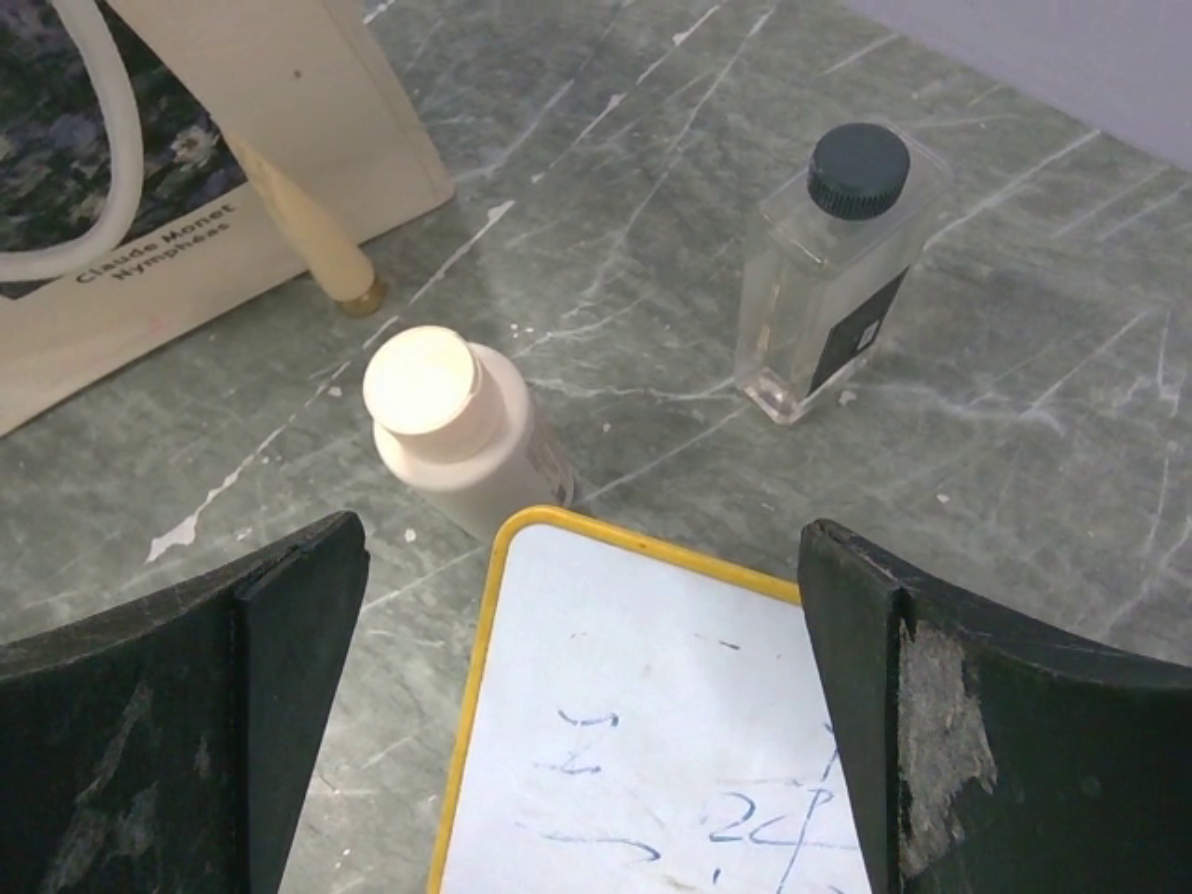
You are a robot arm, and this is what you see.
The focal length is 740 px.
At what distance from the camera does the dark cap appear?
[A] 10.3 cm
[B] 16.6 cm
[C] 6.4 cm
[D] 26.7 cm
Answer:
[D] 26.7 cm
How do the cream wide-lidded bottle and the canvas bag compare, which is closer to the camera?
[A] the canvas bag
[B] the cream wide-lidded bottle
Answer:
[B] the cream wide-lidded bottle
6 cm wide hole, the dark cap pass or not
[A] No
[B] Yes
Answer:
[B] Yes
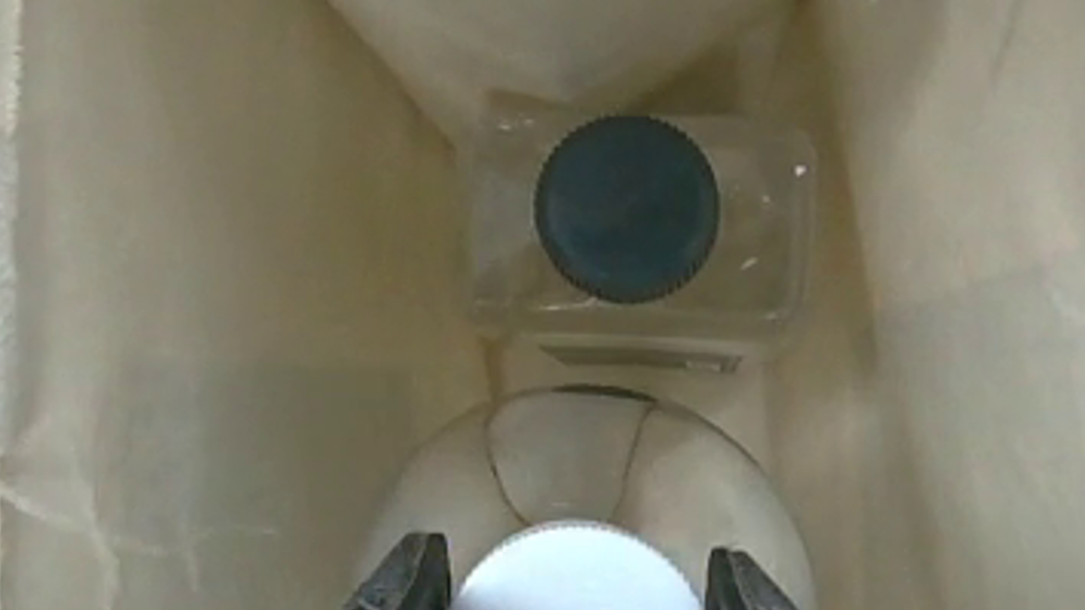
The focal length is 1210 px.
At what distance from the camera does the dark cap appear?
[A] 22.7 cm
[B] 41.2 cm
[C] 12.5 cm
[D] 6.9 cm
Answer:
[A] 22.7 cm
